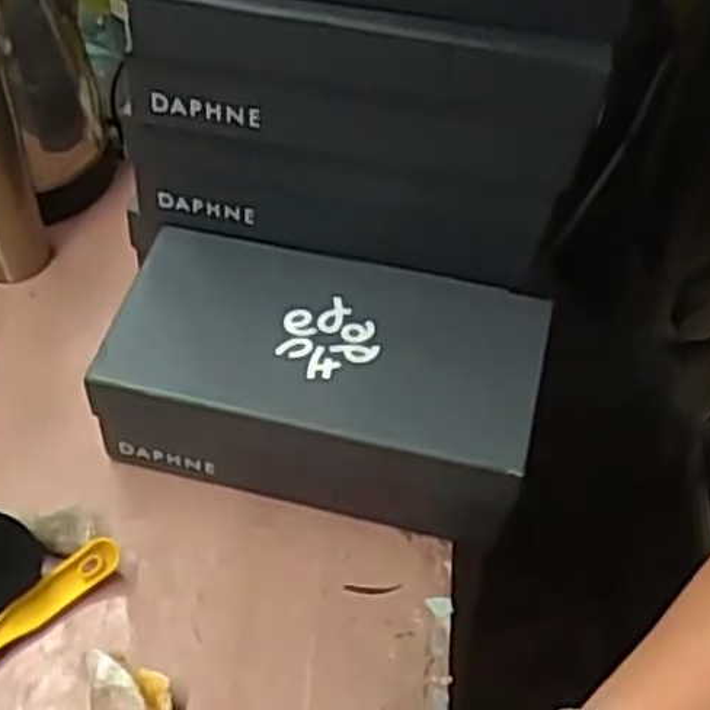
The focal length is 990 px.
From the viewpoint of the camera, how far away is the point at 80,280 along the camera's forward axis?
830 millimetres

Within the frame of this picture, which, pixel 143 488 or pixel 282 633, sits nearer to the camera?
pixel 282 633

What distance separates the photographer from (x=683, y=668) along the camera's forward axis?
383 mm

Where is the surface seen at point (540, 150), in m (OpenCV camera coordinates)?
(0.112, -0.122, 0.629)

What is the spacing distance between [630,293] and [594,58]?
13.09 inches

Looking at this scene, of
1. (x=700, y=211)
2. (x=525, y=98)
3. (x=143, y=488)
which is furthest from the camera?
(x=700, y=211)

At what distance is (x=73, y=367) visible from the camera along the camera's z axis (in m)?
0.799

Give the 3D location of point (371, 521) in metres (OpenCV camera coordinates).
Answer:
(0.012, 0.121, 0.704)

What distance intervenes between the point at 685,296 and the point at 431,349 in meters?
0.313

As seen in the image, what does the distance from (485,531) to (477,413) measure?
0.095 m

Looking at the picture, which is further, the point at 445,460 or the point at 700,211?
the point at 700,211

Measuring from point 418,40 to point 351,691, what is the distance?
399 millimetres

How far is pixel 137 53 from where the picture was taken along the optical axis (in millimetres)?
629

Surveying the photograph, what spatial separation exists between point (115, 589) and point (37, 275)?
0.310m

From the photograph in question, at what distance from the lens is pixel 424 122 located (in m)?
0.631

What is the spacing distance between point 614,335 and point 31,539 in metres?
0.545

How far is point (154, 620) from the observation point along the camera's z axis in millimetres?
643

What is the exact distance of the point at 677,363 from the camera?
950 mm

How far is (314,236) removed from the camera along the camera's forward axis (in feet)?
2.374

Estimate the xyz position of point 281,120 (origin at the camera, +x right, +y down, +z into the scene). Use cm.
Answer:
(-4.8, -14.7, 65.4)

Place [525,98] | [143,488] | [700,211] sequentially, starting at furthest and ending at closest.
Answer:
1. [700,211]
2. [143,488]
3. [525,98]

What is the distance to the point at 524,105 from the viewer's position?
2.006 feet

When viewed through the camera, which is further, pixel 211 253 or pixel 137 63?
pixel 211 253
